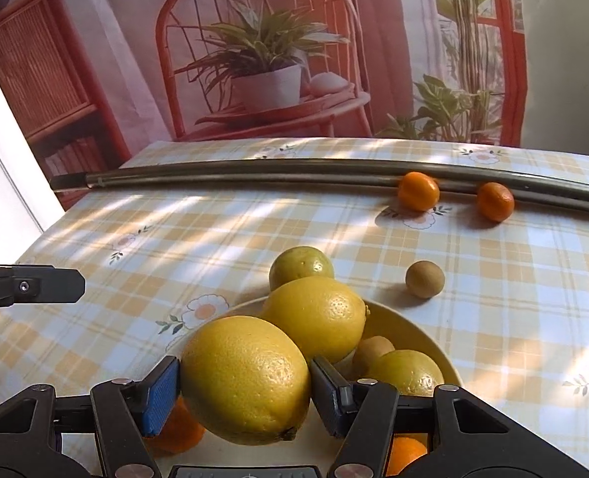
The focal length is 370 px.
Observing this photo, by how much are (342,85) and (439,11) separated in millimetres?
305

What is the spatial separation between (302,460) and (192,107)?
685mm

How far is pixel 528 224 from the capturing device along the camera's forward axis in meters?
0.302

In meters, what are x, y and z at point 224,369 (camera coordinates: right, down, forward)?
(-0.020, 0.039, 0.106)

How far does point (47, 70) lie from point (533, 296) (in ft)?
2.677

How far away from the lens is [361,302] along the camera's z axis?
0.712ft

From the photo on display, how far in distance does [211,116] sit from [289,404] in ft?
2.321

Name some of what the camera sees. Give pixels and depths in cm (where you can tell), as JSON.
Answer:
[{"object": "cream plate", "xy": [404, 321], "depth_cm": 21.5}, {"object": "large yellow citrus fruit", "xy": [246, 386], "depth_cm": 10.3}, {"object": "long metal pole", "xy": [311, 170], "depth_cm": 40.2}, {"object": "green citrus", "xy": [301, 267], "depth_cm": 25.7}, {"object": "small brown fruit", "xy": [372, 350]}]

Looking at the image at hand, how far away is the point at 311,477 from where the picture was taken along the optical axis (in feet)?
0.173

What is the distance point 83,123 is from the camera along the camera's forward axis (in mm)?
643

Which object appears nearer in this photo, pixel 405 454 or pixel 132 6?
pixel 405 454

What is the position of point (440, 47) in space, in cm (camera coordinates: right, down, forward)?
(34.6, -44.3, 73.3)

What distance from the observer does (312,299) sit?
0.207 m

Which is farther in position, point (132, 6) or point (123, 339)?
point (132, 6)

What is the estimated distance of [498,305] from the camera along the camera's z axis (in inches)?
9.51

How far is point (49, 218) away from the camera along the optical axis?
118.6 cm

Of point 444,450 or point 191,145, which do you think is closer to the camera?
point 444,450

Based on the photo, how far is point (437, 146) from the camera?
1.486ft
